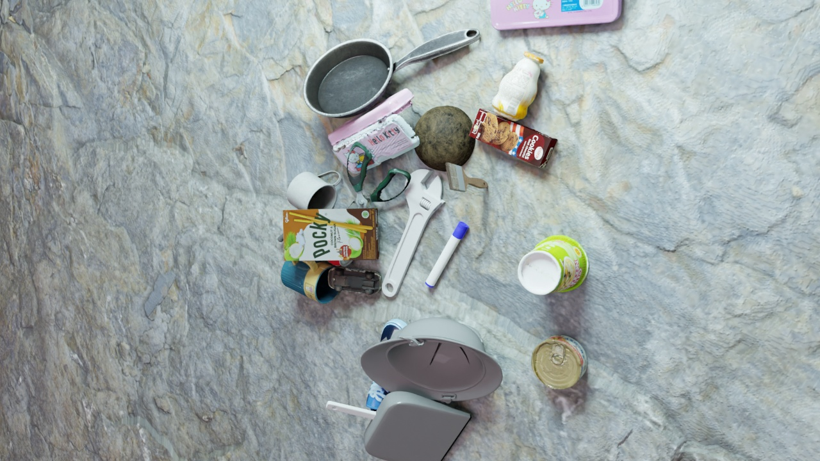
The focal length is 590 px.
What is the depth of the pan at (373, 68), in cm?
109.8
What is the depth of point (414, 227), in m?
1.143
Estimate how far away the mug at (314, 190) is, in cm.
123.0
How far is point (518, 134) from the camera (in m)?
0.991
